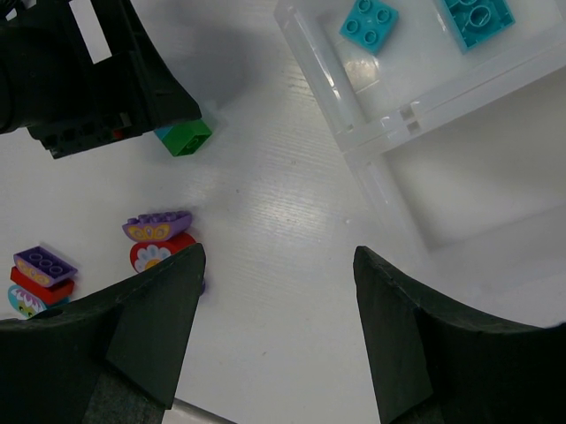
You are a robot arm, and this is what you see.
- Hey, how wide's the purple studded plastic brick at (38,264), in centimetres?
= 3.8
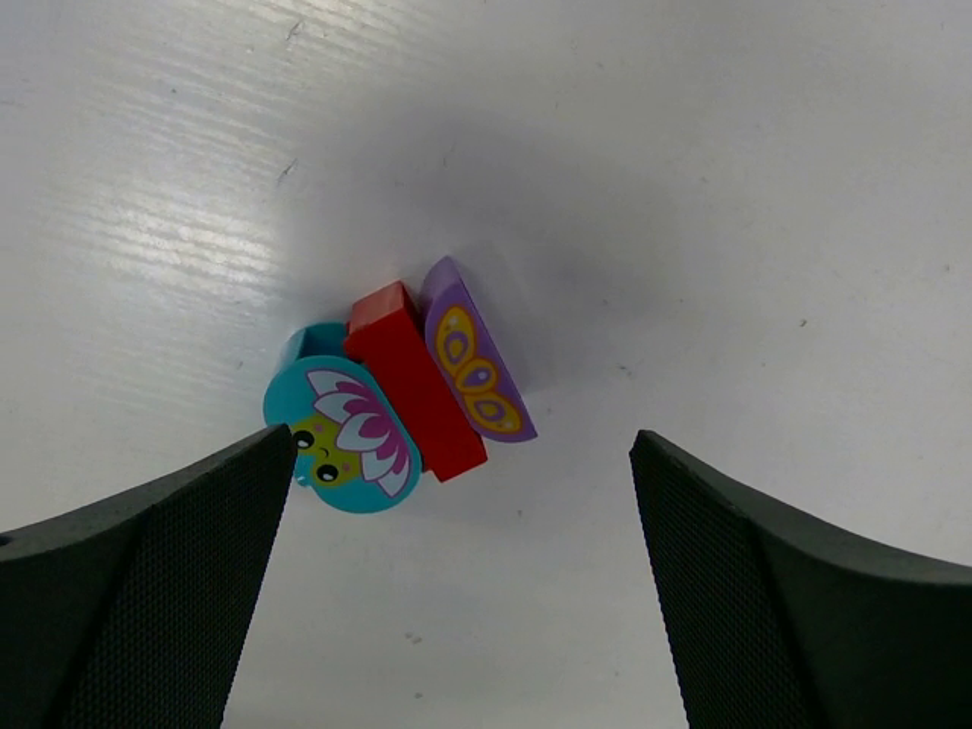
- Hey, how wide's the purple lego, in centimetres?
= 1.9
